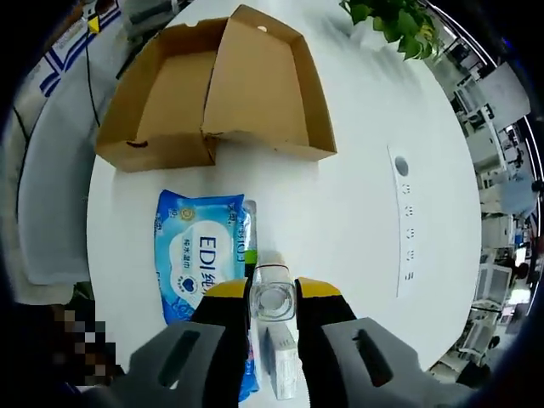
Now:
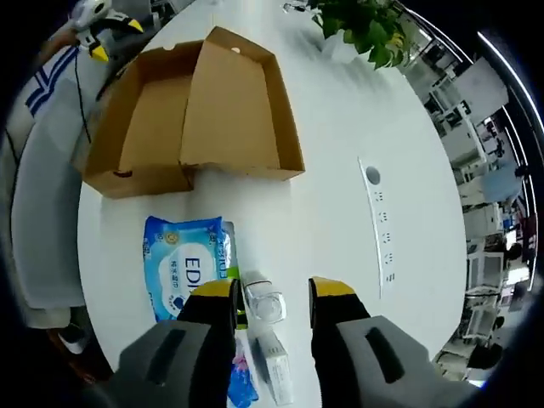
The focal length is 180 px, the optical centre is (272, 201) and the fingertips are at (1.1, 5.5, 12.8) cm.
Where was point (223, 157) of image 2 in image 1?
[250, 126]
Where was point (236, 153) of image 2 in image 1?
[264, 126]
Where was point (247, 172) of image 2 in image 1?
[275, 147]
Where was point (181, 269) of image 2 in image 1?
[194, 249]
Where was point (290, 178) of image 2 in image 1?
[319, 159]
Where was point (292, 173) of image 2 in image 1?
[322, 153]
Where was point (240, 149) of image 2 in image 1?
[268, 122]
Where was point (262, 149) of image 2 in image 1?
[290, 124]
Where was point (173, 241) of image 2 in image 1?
[189, 218]
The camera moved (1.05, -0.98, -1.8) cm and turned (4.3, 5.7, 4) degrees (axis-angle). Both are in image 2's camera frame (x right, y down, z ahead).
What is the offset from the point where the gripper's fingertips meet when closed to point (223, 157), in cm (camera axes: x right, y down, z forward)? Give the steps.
In image 1: (250, 126)
Lens distortion: too large to triangulate
Estimated depth ~ 20.2 cm
Right of the camera ~ -5.9 cm
Down from the camera ~ -5.1 cm
From the fingertips = (right, down, depth) - fingertips = (-5.9, -5.1, 20.2) - (1.1, 5.5, 12.8) = (-7.0, -10.6, 7.4) cm
Between the fingers? no
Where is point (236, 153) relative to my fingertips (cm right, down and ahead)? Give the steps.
In image 1: (264, 126)
Lens distortion: too large to triangulate
Estimated depth ~ 21.7 cm
Right of the camera ~ -4.6 cm
Down from the camera ~ -6.0 cm
From the fingertips = (right, down, depth) - fingertips = (-4.6, -6.0, 21.7) - (1.1, 5.5, 12.8) = (-5.7, -11.5, 8.9) cm
Between the fingers? no
